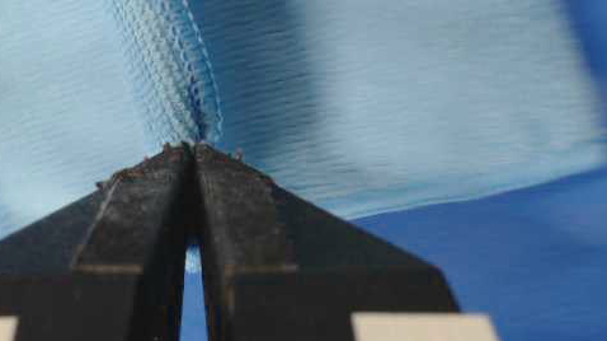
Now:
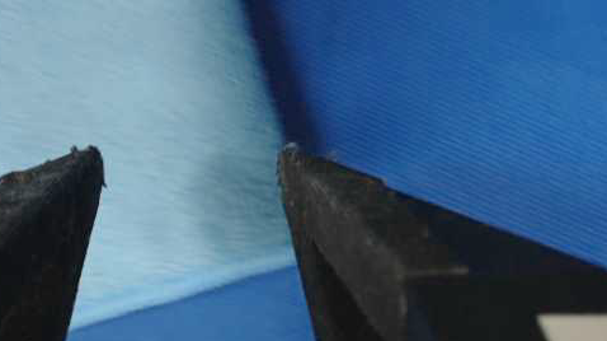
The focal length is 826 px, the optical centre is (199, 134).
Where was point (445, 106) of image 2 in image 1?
out of view
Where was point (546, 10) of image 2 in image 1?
out of view
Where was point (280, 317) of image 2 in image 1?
[528, 241]
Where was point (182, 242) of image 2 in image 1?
[422, 151]
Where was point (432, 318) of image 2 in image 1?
on the gripper
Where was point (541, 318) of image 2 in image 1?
on the gripper
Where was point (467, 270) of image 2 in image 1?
on the gripper
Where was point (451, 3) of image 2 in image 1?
out of view
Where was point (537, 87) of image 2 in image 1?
out of view
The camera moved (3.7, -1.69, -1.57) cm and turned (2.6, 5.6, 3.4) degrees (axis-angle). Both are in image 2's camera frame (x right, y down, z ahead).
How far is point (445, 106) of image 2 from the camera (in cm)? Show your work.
Match in image 1: out of view, so can't triangulate
Depth by eye ≈ 20.5 cm
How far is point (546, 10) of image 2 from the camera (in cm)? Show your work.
Match in image 1: out of view, so can't triangulate
Depth by eye ≈ 20.4 cm
